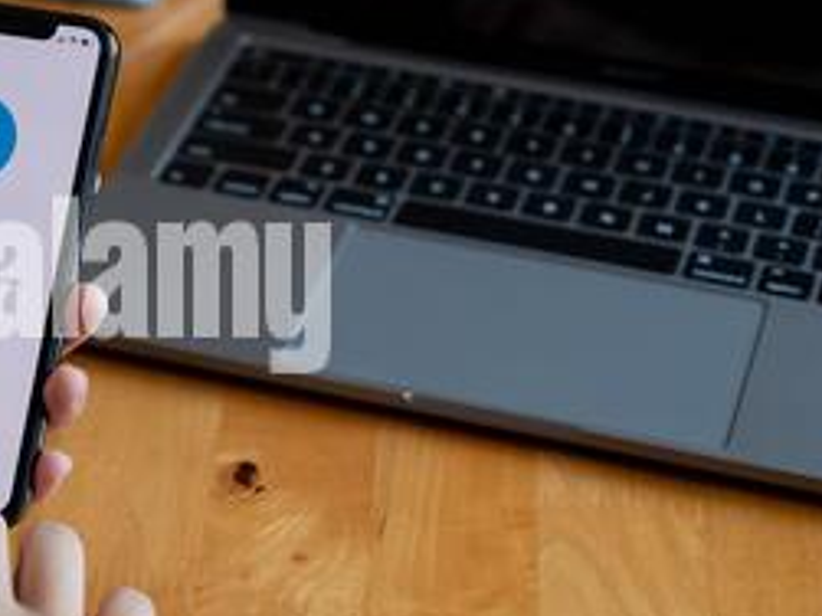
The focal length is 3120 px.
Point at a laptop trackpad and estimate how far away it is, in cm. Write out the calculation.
Position in the image: (541, 339)
Opposite edges: (335, 299), (745, 378)
Span in the image = √((745 − 335)² + (378 − 299)²) = 418 px
Real span ≈ 13.3 cm
Distance = focal length × real span / span in the image = 3120 × 13.3 / 418 = 99.3 cm
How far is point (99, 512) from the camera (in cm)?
96.6
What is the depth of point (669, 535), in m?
0.954
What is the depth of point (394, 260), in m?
1.029
